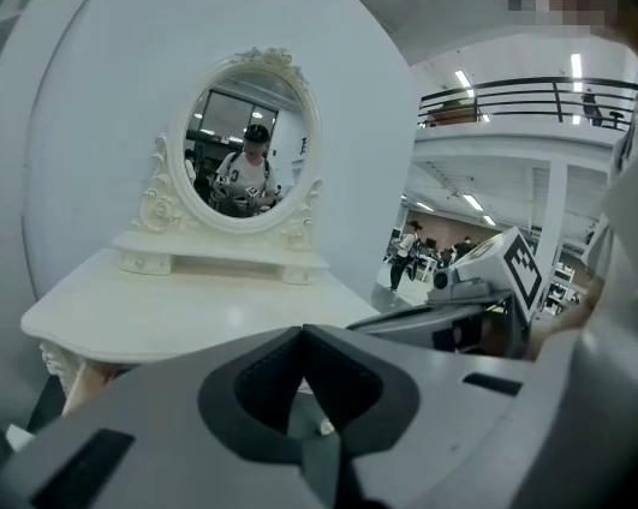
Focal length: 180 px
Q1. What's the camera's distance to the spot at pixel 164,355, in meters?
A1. Looks like 0.240 meters.

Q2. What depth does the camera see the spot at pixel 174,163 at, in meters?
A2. About 0.424 meters.

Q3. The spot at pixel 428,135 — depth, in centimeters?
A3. Depth: 229.4 centimeters.

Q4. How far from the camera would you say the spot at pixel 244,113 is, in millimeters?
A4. Approximately 505 millimeters.

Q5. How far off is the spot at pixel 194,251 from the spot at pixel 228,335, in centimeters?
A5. Around 28.2 centimeters.

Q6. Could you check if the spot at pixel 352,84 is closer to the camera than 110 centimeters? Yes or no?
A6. Yes.

